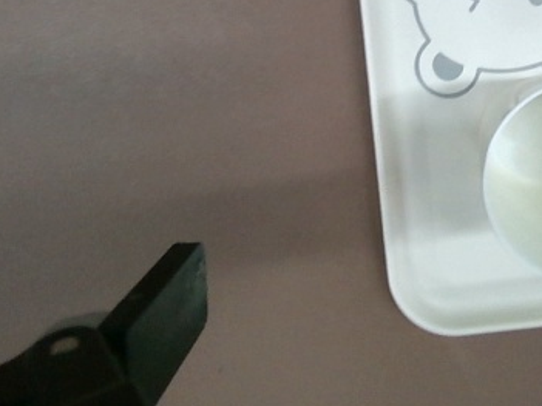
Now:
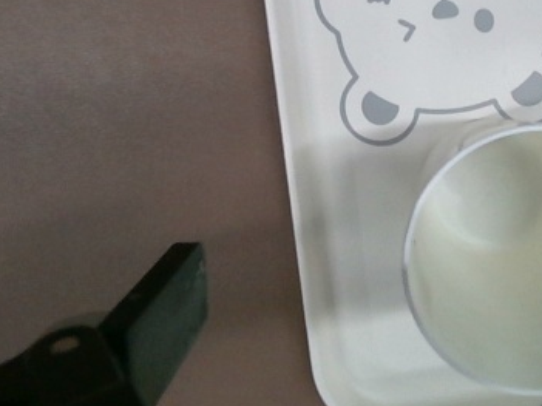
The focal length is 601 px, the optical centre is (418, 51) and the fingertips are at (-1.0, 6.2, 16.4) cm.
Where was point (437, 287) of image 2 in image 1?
[492, 215]
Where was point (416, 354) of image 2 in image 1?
[471, 270]
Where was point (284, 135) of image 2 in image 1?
[371, 88]
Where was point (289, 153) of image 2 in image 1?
[374, 103]
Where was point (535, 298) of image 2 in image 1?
out of view
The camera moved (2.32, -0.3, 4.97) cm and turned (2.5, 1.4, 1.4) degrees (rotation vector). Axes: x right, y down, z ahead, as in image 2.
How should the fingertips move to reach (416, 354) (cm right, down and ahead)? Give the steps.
Match in image 1: (471, 270)
Lens distortion: small
Without the rotation = (471, 270) rotated by (-2.5, -1.4, -1.4) degrees = (463, 299)
Shift in y = 299 - 354 = -55 px
Pixels from centre = 299 - 51 = 248 px
Depth = (focal length * move down - pixels from centre * move ahead) / shift = (601 * (-0.3) - 248 * 4.97) / (-55) = (-180.3 - 1232.56) / (-55) = -1412.86 / (-55) = 25.7 cm
Right of the camera = (x - centre x) * depth / focal length = (416 - 418) * 25.7 / 601 = -0.1 cm
Down from the camera = (y - centre y) * depth / focal length = (354 - 51) * 25.7 / 601 = 13.0 cm
Offset = (right, down, depth) - fingertips = (-0.1, 13.0, 25.7) - (-1.0, 6.2, 16.4) = (0.9, 6.8, 9.3) cm
Between the fingers? no
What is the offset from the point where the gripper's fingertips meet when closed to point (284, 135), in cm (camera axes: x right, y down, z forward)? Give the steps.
Match in image 1: (371, 88)
Lens distortion: small
Without the rotation = (371, 88) rotated by (-2.5, -1.4, -1.4) degrees = (357, 116)
Shift in x = 357 - 284 = 73 px
Pixels from centre = 357 - 418 = -61 px
Depth = (focal length * move right - pixels from centre * move ahead) / shift = (601 * 2.32 - (-61) * 4.97) / 73 = (1394.32 - (-303.17)) / 73 = 1697.49 / 73 = 23.3 cm
Right of the camera = (x - centre x) * depth / focal length = (284 - 418) * 23.3 / 601 = -5.2 cm
Down from the camera = (y - centre y) * depth / focal length = (135 - 51) * 23.3 / 601 = 3.3 cm
Offset = (right, down, depth) - fingertips = (-5.2, 3.3, 23.3) - (-1.0, 6.2, 16.4) = (-4.2, -2.9, 6.9) cm
Between the fingers? no
